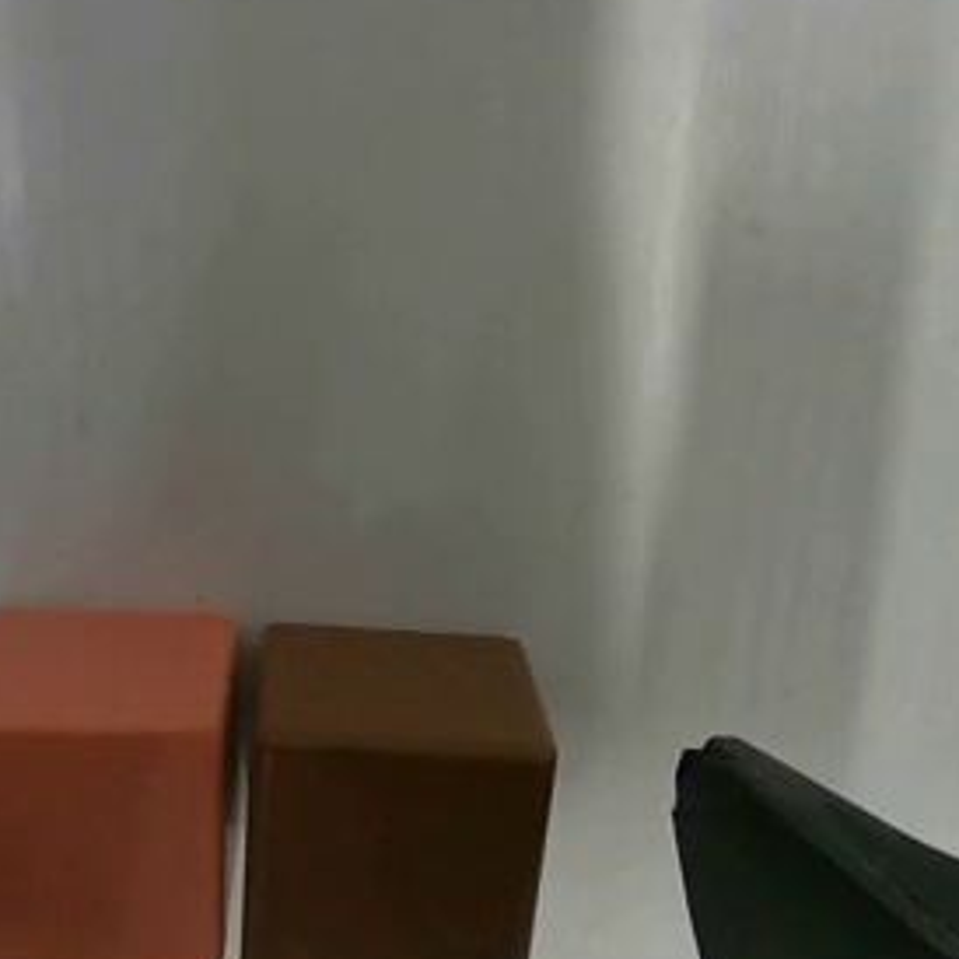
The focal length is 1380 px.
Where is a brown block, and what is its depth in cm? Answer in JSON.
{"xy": [404, 754], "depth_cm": 13.2}
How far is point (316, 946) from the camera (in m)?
0.140
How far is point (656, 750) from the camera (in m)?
0.165
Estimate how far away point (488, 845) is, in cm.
13.6
